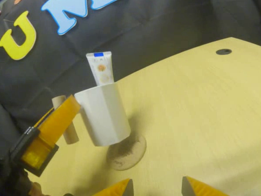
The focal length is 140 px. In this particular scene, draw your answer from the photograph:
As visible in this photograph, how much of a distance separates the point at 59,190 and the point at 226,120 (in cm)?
43.4

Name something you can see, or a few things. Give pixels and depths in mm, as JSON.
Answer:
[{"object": "handle", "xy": [70, 130], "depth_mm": 213}, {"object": "toothpaste", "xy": [101, 67], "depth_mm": 254}, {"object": "cup", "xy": [104, 115], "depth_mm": 225}, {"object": "bare wooden desktop", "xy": [245, 123], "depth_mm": 162}, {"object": "round coaster", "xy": [126, 154], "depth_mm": 250}]

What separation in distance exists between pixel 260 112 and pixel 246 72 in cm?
14.7

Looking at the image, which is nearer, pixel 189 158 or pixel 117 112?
pixel 189 158

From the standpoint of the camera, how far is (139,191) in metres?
0.173

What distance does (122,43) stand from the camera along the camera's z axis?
22.10 inches

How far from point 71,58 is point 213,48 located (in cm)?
59.9

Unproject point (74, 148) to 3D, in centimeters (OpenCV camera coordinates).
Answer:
(-17.8, 16.5, 38.1)

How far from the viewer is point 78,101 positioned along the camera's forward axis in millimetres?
228

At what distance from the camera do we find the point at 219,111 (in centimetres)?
21.4

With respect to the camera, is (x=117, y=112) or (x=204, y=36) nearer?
(x=117, y=112)

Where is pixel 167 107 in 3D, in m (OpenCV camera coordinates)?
(0.082, 0.022, 0.304)

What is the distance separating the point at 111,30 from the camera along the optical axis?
1.747 feet

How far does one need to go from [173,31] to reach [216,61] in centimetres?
26.7

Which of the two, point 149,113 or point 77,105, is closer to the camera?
point 77,105

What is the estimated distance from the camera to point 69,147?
0.405 m

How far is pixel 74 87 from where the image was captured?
0.682m

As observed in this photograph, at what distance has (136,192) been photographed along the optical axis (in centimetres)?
17.3
